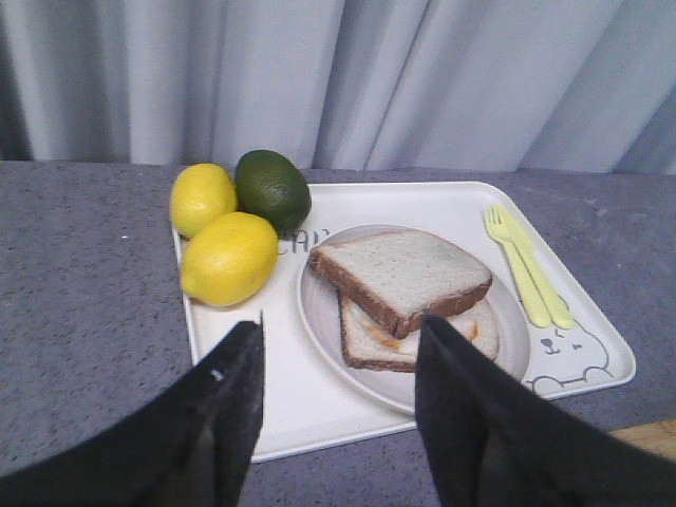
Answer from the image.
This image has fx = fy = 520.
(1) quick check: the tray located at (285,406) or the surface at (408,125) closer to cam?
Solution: the tray located at (285,406)
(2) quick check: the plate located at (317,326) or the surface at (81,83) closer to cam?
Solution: the plate located at (317,326)
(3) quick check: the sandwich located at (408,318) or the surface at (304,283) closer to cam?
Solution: the sandwich located at (408,318)
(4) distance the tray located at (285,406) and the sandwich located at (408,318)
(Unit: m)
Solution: 0.106 m
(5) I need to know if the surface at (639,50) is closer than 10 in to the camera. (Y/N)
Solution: N
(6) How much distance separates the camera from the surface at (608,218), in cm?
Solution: 66.0 cm
